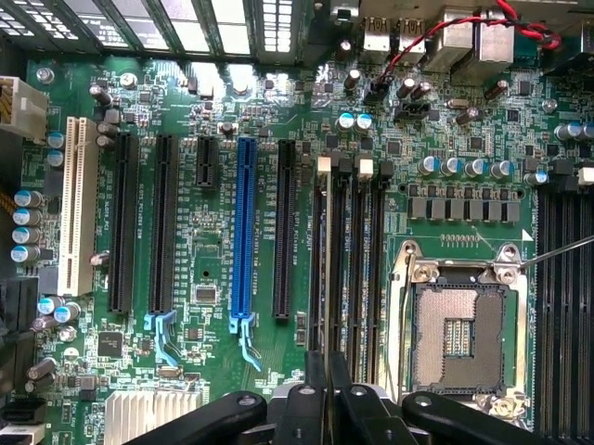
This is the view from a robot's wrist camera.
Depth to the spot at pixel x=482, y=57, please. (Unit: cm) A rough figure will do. Roughly 17cm.
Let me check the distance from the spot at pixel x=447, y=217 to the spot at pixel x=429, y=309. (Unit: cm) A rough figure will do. Roughly 5cm.
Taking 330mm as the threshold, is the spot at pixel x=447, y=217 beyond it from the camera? Nope.
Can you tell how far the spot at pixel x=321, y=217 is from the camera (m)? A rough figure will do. Roughly 0.19m.
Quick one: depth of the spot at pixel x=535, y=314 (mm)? Roughly 199mm.
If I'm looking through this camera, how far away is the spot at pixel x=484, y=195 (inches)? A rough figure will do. Roughly 8in.
